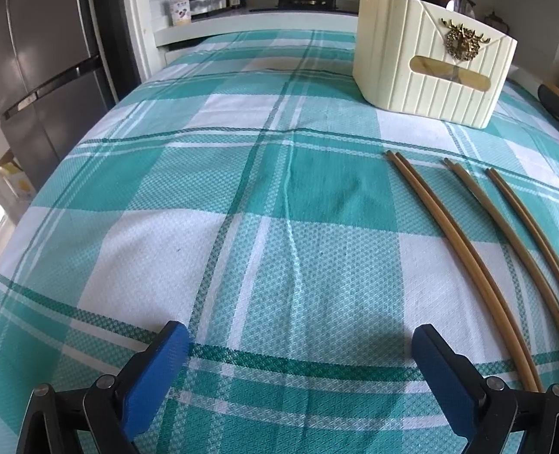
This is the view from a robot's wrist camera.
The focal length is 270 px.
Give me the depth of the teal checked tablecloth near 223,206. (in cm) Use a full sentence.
From the lens, the teal checked tablecloth near 223,206 is about 16.0 cm away.
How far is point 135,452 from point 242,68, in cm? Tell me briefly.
distance from point 135,452 to point 242,68 is roughly 41.4 cm
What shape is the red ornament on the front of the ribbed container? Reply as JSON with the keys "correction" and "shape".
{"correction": "The ornament is not red; it is a bronze or gold colour.", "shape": "a branching, leaf-like decoration"}
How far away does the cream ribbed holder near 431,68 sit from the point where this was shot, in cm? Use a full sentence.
The range from the camera to the cream ribbed holder near 431,68 is 19.3 cm.
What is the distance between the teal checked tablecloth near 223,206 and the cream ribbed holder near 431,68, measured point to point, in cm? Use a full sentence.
The cream ribbed holder near 431,68 lies at a distance from the teal checked tablecloth near 223,206 of about 22.9 cm.
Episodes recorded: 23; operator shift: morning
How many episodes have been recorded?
23 episodes
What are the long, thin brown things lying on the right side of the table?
They look like wooden sticks, possibly chopsticks.
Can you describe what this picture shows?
A gripper with two blue-padded fingers reaches over a table with a teal and white checked cloth, where some thin brown sticks lie on the right near a cream ribbed container.
